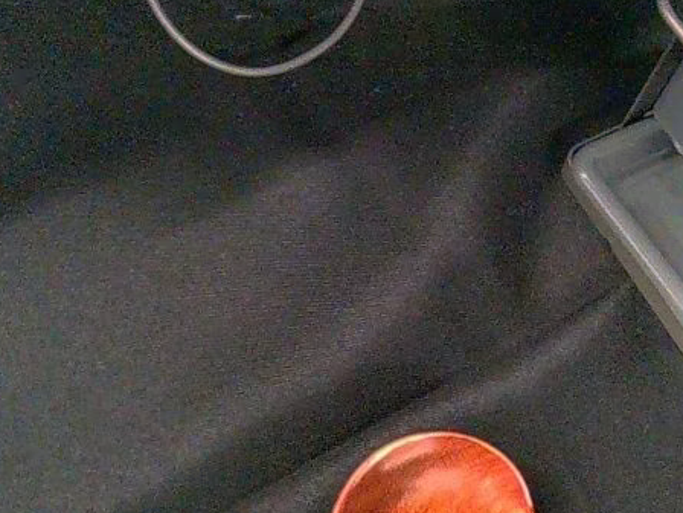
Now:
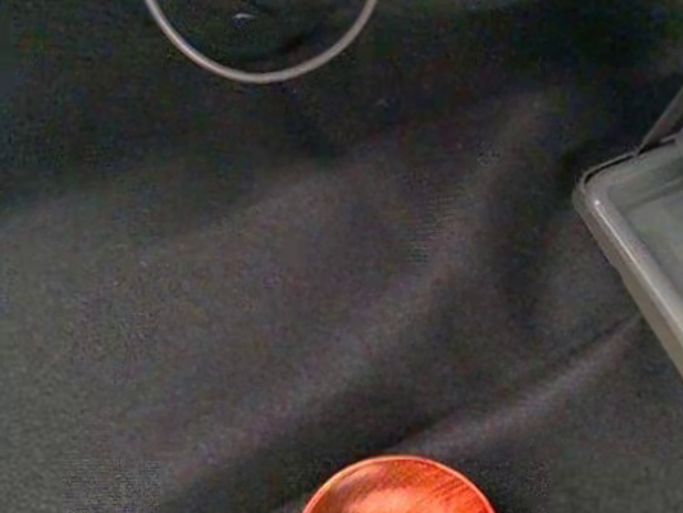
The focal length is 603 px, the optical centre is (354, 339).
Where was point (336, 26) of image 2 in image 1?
[329, 21]
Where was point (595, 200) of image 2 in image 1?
[582, 174]
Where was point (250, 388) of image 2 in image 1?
[259, 364]
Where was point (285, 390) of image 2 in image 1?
[292, 364]
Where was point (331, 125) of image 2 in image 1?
[328, 115]
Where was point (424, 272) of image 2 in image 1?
[421, 249]
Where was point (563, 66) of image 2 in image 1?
[549, 48]
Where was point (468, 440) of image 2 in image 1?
[468, 405]
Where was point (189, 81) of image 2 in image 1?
[192, 79]
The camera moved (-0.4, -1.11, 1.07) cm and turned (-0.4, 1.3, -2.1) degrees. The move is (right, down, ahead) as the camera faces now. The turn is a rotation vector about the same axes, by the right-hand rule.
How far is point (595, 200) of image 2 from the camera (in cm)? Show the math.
In image 1: (582, 174)
Lens distortion: small
Without the rotation = (582, 174) rotated by (0.4, -1.3, 2.1) degrees = (573, 179)
Parallax in x = 573 - 595 = -22 px
Pixels from centre = 573 - 354 = 219 px
Depth = (focal length * move right - pixels from centre * move ahead) / parallax = (603 * (-0.4) - 219 * 1.07) / (-22) = (-241.2 - 234.33) / (-22) = -475.53 / (-22) = 21.6 cm
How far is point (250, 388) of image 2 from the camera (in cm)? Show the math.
In image 1: (259, 364)
Lens distortion: small
Without the rotation = (259, 364) rotated by (0.4, -1.3, 2.1) degrees = (244, 356)
Parallax in y = 356 - 388 = -32 px
Pixels from centre = 356 - 339 = 17 px
Depth = (focal length * move down - pixels from centre * move ahead) / parallax = (603 * (-1.11) - 17 * 1.07) / (-32) = (-669.33 - 18.19) / (-32) = -687.52 / (-32) = 21.5 cm
